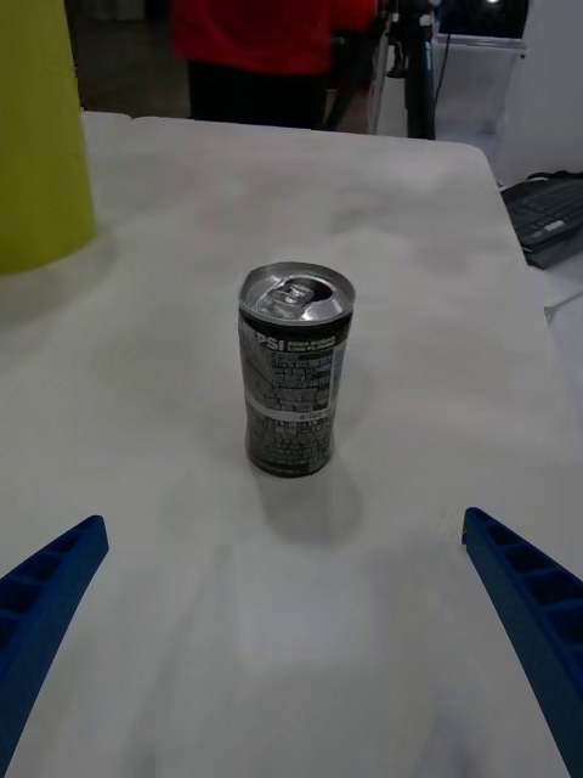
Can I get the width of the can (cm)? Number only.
4.8

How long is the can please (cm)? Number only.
11.2

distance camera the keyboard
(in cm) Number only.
93.4

